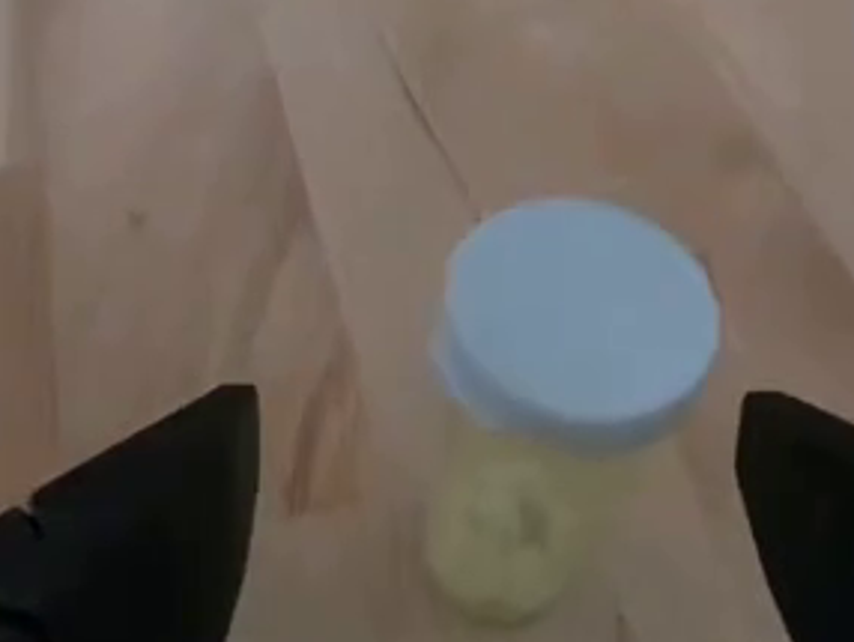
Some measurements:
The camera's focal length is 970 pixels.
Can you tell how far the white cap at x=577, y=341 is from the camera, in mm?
About 93mm
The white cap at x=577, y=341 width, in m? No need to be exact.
About 0.03m
